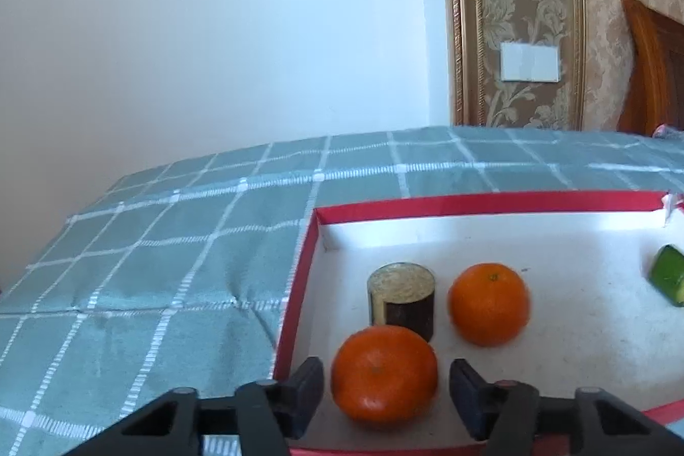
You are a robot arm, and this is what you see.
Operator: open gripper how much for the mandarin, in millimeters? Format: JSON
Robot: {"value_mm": 41}
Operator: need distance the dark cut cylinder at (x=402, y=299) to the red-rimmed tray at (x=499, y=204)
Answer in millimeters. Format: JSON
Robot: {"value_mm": 136}
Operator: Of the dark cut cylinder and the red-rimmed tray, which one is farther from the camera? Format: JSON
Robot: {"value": "red-rimmed tray"}
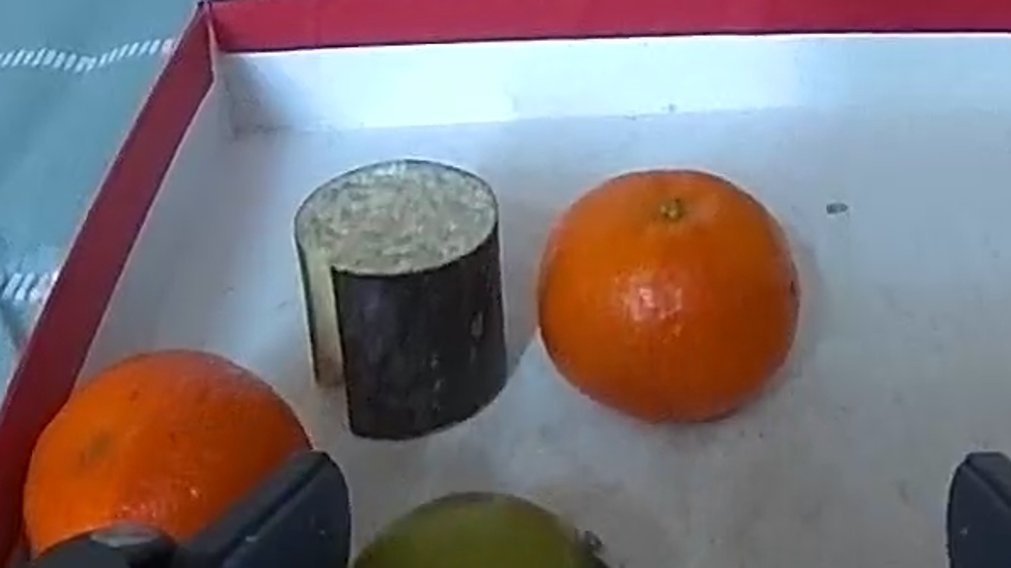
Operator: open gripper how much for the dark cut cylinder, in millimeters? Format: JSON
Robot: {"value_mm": 32}
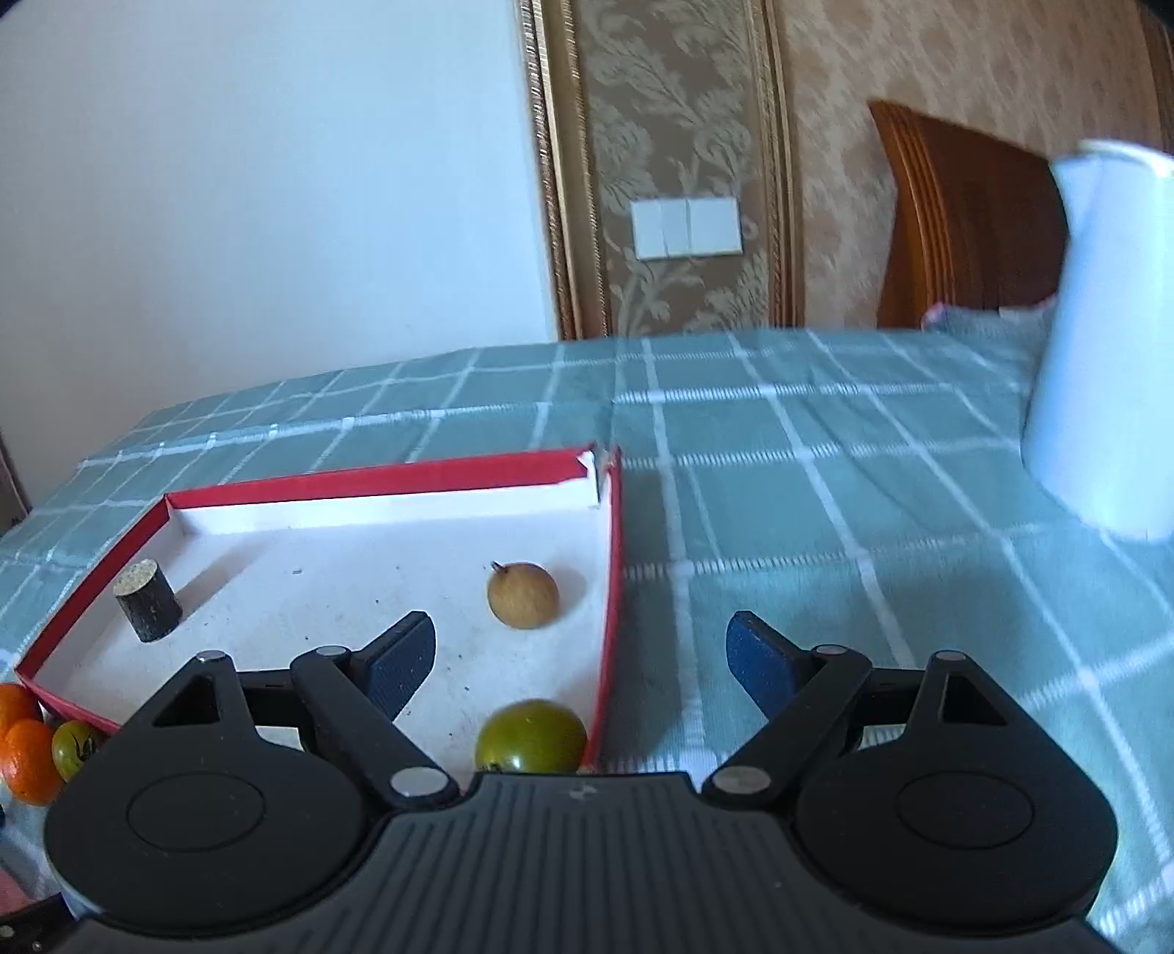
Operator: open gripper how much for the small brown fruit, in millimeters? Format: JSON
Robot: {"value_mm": 30}
